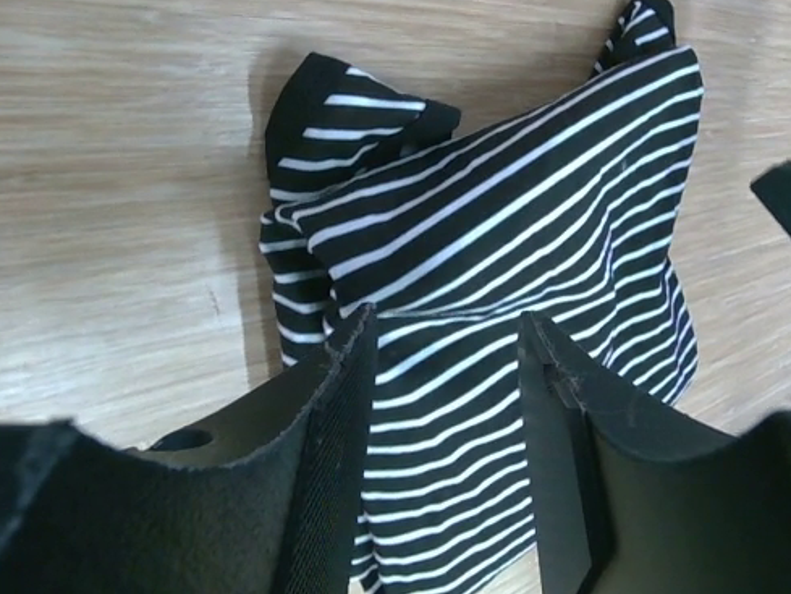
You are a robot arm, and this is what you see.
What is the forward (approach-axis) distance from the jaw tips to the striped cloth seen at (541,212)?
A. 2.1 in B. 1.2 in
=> A. 2.1 in
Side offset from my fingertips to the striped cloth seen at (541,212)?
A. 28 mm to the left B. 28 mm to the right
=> B. 28 mm to the right
